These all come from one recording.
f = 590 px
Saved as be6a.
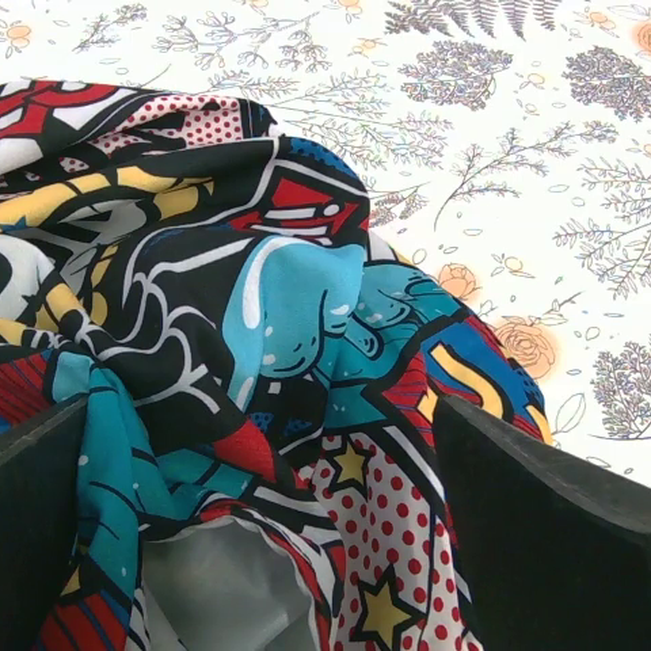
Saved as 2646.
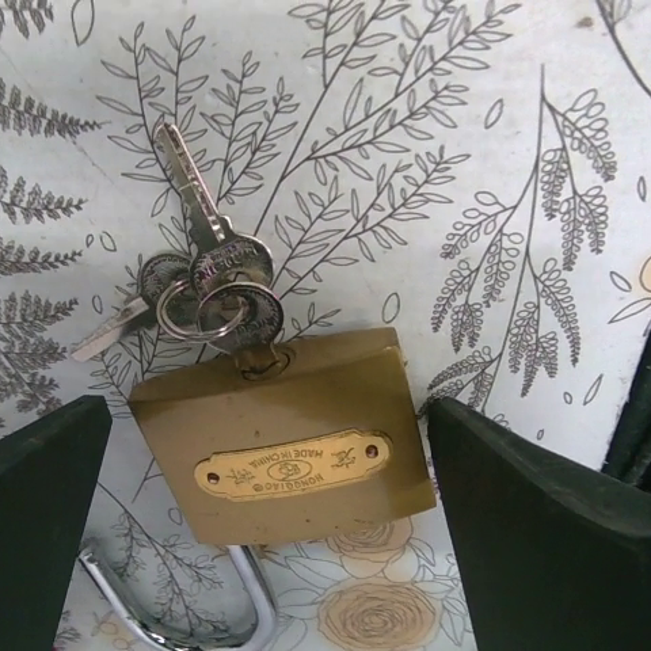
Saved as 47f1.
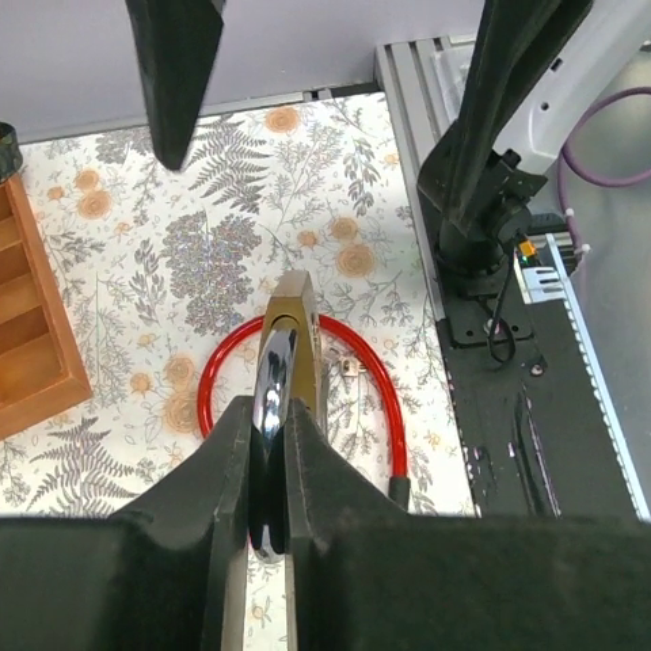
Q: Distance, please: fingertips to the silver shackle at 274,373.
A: 1.4 centimeters
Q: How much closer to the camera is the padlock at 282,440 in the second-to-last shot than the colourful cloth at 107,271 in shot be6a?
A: 3.7 centimeters
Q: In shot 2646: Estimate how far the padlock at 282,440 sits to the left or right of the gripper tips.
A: Right by 0.4 centimeters
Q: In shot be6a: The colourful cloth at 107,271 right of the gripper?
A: Nope
